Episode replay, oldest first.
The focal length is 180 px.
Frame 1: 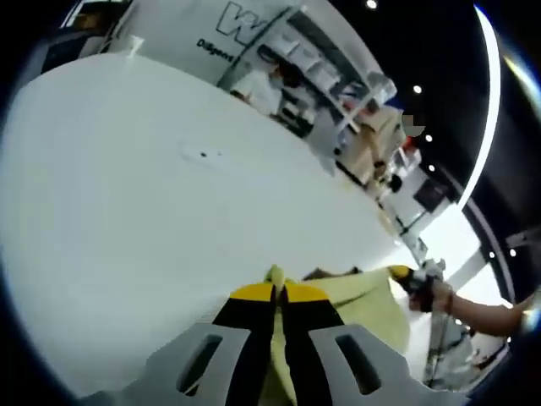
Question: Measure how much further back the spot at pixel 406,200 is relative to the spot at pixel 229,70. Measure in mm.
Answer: Approx. 2048 millimeters

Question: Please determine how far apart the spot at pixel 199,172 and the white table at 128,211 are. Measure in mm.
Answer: Approx. 114 millimeters

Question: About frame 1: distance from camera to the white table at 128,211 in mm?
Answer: Approx. 114 millimeters

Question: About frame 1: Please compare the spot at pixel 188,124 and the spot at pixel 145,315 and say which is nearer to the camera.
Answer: The spot at pixel 145,315

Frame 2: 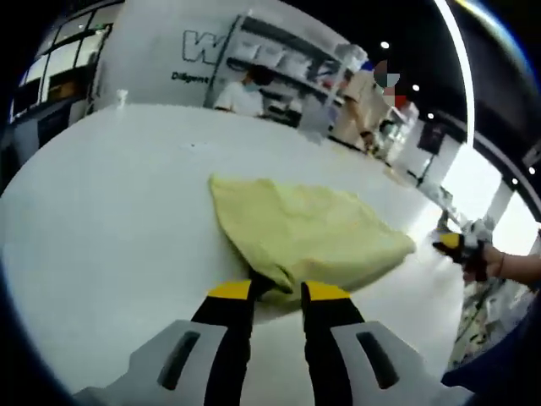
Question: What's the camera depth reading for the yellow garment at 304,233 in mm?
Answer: Approx. 232 millimeters

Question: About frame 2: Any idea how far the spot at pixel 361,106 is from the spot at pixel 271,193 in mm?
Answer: Approx. 1345 millimeters

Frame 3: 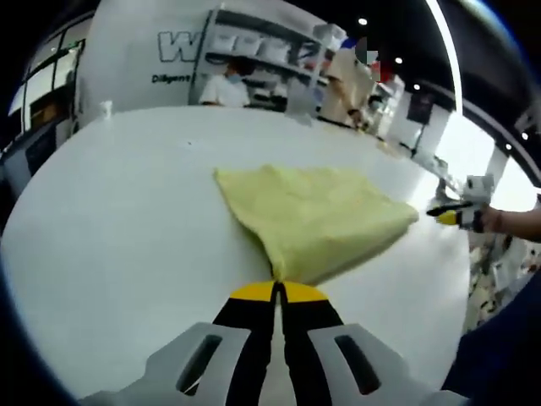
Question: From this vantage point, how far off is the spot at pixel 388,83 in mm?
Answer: Approx. 3149 millimeters

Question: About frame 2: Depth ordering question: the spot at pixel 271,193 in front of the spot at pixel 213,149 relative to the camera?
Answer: Yes

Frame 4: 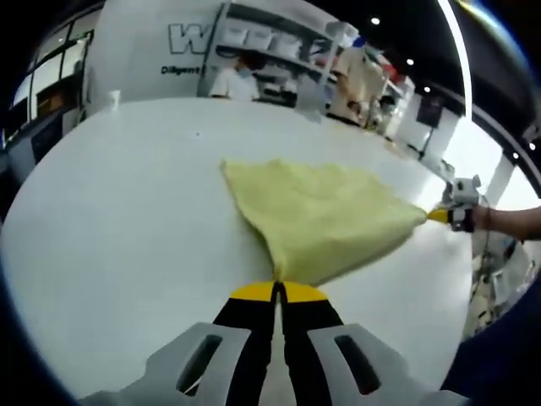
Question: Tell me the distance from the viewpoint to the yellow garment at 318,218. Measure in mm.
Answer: Approx. 215 millimeters

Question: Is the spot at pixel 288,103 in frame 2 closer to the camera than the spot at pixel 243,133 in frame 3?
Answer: No

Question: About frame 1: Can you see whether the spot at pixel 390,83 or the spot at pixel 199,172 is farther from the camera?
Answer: The spot at pixel 390,83

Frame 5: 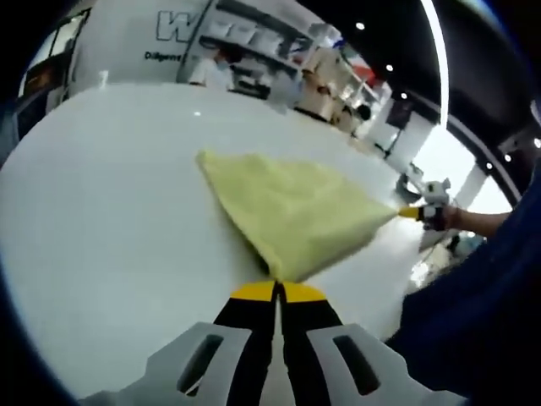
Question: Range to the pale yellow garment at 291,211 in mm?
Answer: Approx. 208 millimeters

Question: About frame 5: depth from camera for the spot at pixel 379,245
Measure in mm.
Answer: Approx. 276 millimeters

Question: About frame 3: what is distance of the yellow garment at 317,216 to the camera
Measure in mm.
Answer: Approx. 218 millimeters

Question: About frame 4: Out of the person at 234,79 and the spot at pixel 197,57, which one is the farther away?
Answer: The spot at pixel 197,57

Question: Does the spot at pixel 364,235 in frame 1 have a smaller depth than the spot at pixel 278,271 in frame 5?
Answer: No

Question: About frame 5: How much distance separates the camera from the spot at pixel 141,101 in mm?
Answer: Approx. 359 millimeters

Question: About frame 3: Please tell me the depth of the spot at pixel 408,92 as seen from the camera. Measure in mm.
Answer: Approx. 3287 millimeters

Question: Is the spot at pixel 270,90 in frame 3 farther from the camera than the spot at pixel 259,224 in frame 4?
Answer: Yes

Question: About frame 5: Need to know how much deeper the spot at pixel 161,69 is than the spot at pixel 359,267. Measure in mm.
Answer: Approx. 1351 millimeters

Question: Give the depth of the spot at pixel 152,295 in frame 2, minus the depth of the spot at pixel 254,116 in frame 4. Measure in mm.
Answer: -492 millimeters

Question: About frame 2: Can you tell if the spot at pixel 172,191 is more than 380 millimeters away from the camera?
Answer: No

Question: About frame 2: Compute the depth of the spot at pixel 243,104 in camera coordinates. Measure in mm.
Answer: Approx. 1437 millimeters

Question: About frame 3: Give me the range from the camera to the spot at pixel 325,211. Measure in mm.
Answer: Approx. 234 millimeters

